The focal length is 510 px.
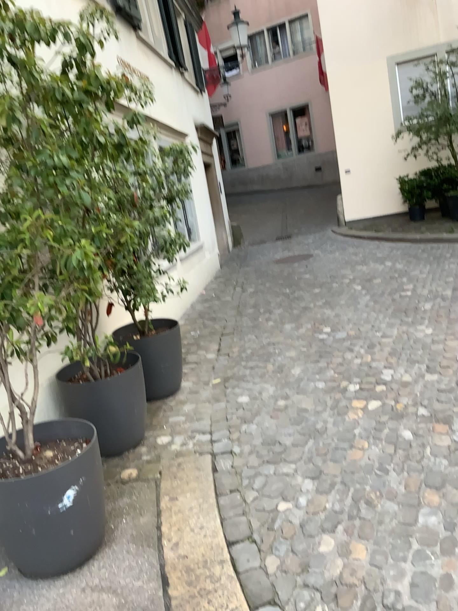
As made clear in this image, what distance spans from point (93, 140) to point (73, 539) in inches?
70.7

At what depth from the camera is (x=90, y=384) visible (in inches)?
121

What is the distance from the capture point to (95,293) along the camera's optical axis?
251 cm

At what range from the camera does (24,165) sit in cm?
225

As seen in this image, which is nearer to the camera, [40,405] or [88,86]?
[88,86]

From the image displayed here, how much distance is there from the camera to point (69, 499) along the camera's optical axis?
2145 mm

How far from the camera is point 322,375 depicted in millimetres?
3879

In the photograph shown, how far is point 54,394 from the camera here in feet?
10.7

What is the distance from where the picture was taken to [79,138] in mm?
2252

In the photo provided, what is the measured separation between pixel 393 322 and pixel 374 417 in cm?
178

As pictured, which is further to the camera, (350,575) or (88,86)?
(88,86)

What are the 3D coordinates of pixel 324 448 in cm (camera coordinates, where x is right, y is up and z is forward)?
(54, -82, 289)

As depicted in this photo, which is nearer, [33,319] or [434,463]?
[33,319]

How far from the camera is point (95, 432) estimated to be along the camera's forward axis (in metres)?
2.47

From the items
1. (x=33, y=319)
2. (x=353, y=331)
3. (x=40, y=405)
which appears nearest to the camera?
(x=33, y=319)

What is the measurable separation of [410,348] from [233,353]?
1544 mm

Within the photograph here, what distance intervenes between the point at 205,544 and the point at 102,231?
1.53m

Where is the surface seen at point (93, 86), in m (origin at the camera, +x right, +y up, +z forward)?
(-0.61, 0.96, 2.26)

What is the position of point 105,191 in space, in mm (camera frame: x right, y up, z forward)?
(-569, 513, 2324)

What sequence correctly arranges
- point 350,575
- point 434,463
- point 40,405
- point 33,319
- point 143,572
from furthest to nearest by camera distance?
1. point 40,405
2. point 434,463
3. point 33,319
4. point 143,572
5. point 350,575

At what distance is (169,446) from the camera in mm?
3211

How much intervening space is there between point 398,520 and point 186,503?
1.03 m

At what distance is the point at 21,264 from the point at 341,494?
186cm
